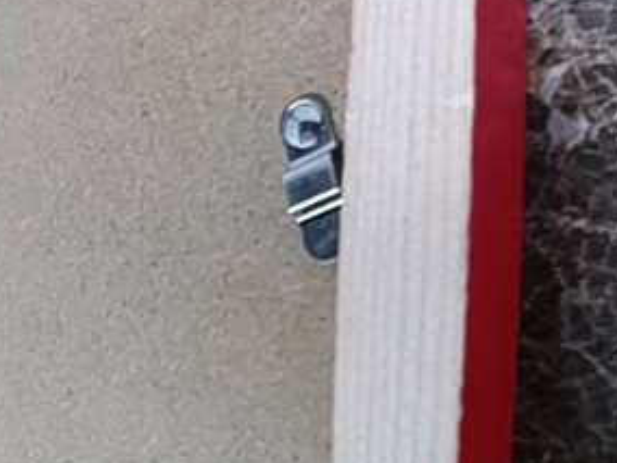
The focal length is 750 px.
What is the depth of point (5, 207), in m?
0.136
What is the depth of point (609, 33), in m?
0.090
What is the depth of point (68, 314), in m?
0.127
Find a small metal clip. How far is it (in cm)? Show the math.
Pixel: (313, 144)
Endpoints: (309, 94), (317, 259)
Size in the image = √((317 - 309)² + (259 - 94)²) = 165 px
Physical size ≈ 2.3 cm
Depth = focal length × physical size / size in the image = 750 × 2.3 / 165 = 10.5 cm
